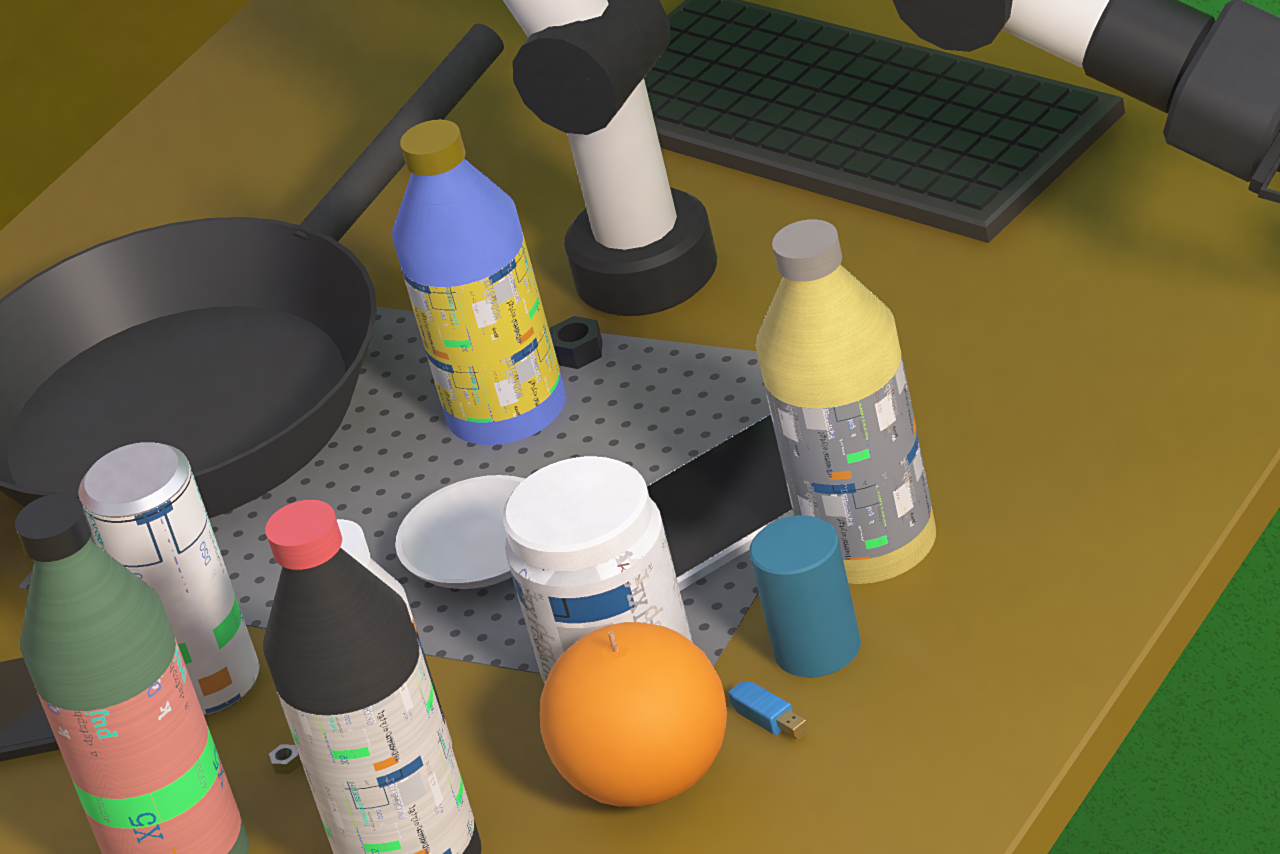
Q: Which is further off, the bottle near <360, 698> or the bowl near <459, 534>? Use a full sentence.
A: Of the bottle near <360, 698> and the bowl near <459, 534>, the more distant from the viewpoint is the bowl.
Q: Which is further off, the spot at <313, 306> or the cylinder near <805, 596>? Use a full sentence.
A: Of the spot at <313, 306> and the cylinder near <805, 596>, the more distant from the viewpoint is the spot at <313, 306>.
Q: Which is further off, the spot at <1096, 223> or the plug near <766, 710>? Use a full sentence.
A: Out of the spot at <1096, 223> and the plug near <766, 710>, the one further from the camera is the spot at <1096, 223>.
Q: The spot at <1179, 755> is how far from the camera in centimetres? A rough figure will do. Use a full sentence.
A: Relative to the camera, the spot at <1179, 755> sits at a depth of 250 cm.
